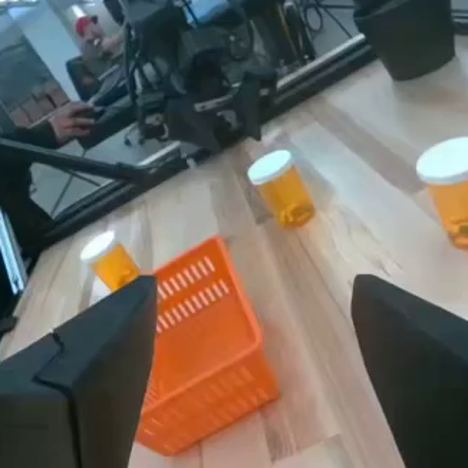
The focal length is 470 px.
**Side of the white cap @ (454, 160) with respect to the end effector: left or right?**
right

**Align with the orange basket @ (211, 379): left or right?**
left

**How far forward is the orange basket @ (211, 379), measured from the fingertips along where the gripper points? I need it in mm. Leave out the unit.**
126

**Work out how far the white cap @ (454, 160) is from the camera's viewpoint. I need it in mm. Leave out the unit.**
297

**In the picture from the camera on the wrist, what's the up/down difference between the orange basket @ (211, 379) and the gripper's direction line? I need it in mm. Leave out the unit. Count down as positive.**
133

